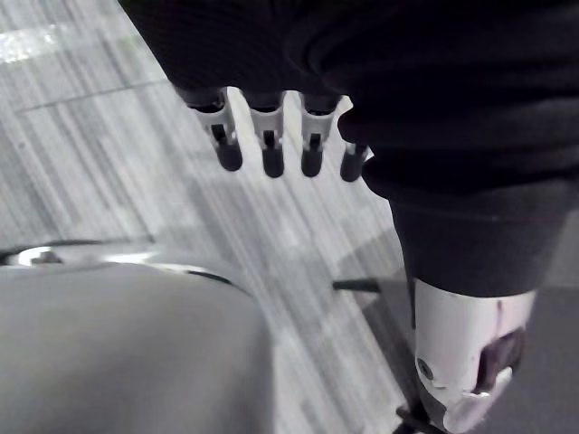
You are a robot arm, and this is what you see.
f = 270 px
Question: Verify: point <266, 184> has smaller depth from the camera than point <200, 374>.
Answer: no

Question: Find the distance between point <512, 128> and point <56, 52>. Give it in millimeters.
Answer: 794 mm

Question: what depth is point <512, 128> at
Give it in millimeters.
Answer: 44 mm

